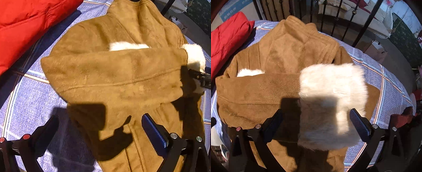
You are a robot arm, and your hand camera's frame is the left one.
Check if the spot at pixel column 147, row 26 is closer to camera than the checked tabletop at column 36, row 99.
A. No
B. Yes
A. No
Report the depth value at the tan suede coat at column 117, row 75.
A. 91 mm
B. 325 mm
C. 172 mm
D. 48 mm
C. 172 mm
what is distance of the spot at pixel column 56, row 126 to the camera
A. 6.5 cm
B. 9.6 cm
B. 9.6 cm
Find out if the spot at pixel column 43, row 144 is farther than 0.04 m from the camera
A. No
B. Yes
B. Yes
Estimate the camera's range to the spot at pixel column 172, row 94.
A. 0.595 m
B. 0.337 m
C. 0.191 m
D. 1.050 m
C. 0.191 m
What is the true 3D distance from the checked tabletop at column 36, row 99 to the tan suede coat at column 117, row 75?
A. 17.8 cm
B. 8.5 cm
A. 17.8 cm
